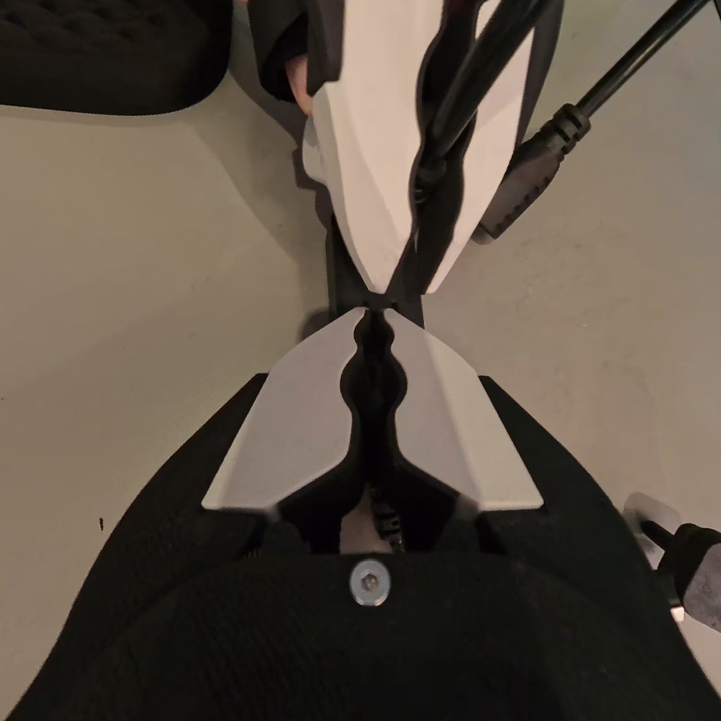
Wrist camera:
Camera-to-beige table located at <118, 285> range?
roughly 15.7 centimeters

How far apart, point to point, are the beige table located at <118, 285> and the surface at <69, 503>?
roughly 8.9 centimeters

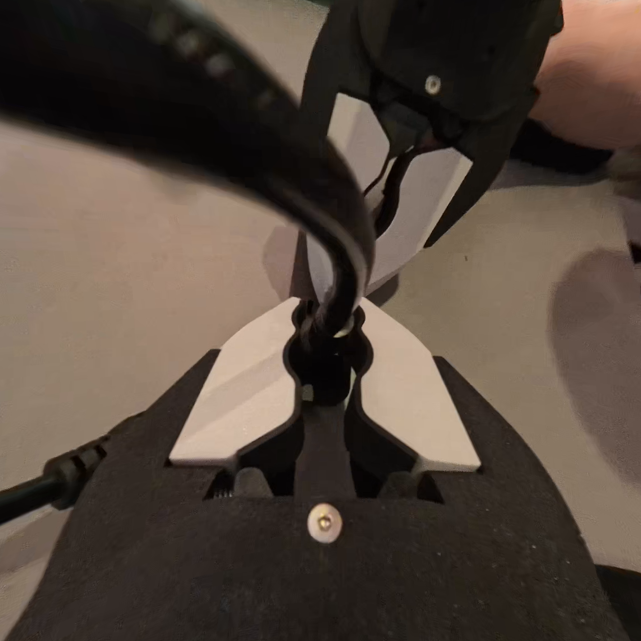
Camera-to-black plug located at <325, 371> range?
roughly 15.5 centimeters

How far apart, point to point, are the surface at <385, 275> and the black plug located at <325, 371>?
roughly 5.9 centimeters

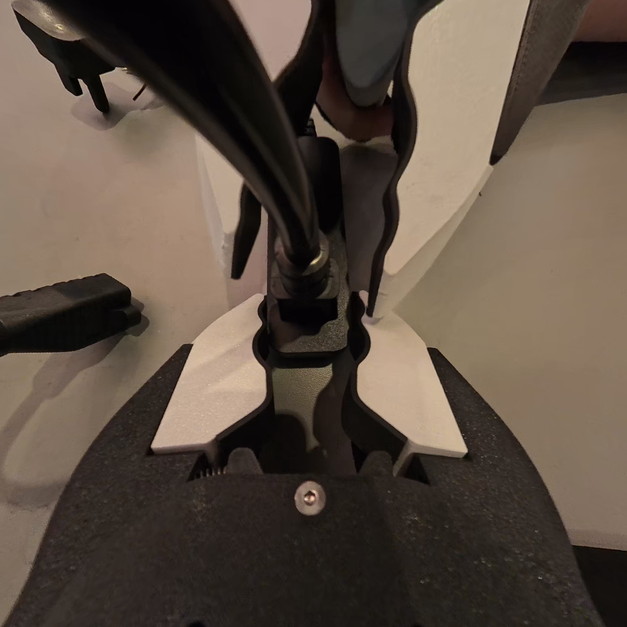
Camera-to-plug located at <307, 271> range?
roughly 8.5 centimeters

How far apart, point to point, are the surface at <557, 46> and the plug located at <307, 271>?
roughly 8.3 centimeters

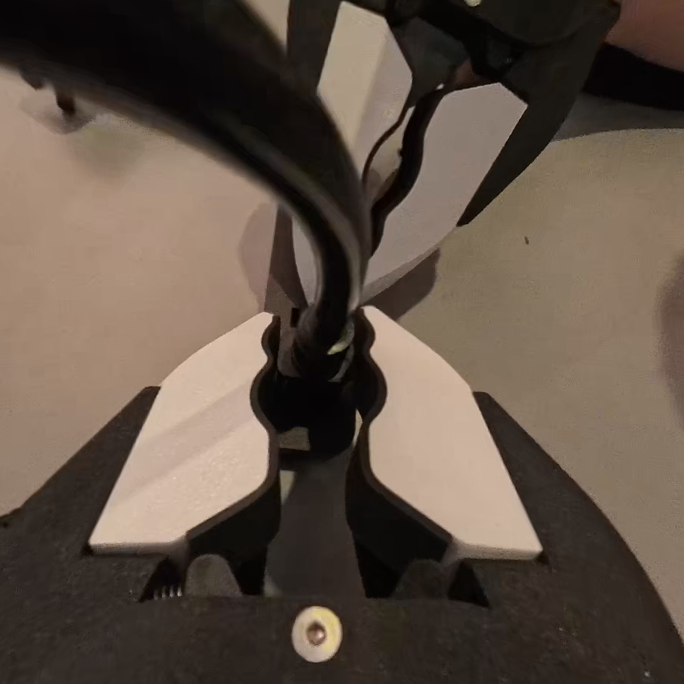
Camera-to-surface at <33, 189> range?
roughly 18.5 centimeters

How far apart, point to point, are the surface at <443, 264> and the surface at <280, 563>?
roughly 15.3 centimeters

